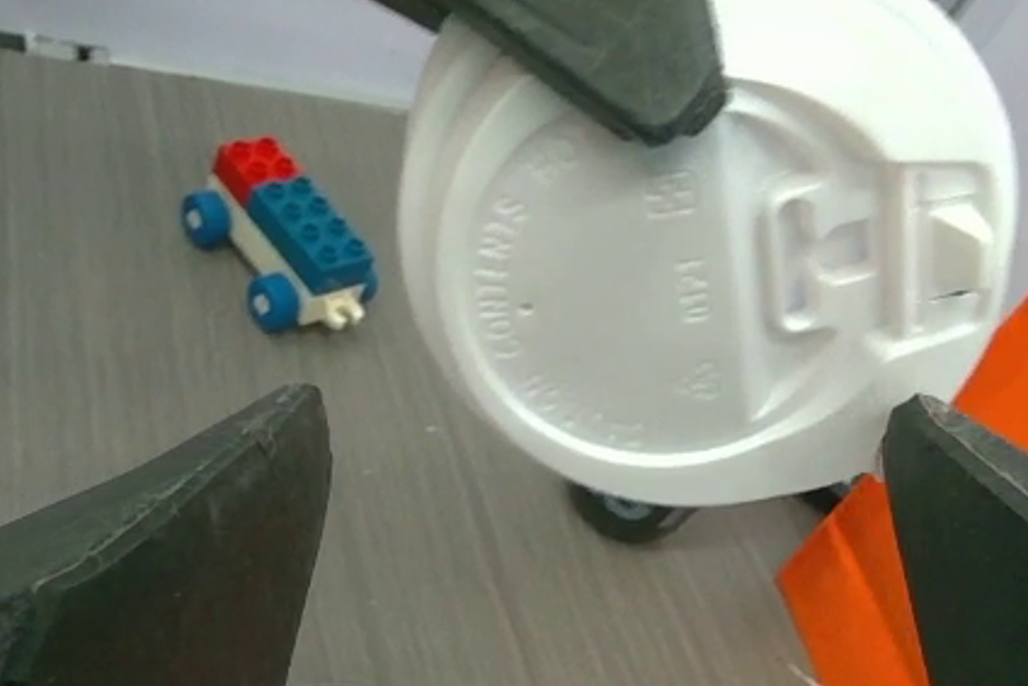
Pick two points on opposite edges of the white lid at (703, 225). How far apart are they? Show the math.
Physical size ≈ 8.2 cm
Edge pixels: (435, 352), (992, 89)
Apparent size = √((992 - 435)² + (352 - 89)²) = 616 px
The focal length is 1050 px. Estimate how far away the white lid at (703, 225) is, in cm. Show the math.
Distance = focal length × physical size / apparent size = 1050 × 8.2 / 616 = 14.0 cm
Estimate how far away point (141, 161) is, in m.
0.566
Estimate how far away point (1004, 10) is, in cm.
86.4
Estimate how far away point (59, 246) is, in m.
0.501
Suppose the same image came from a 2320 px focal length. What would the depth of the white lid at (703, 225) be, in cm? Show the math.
Distance = focal length × physical size / apparent size = 2320 × 8.2 / 616 = 30.9 cm
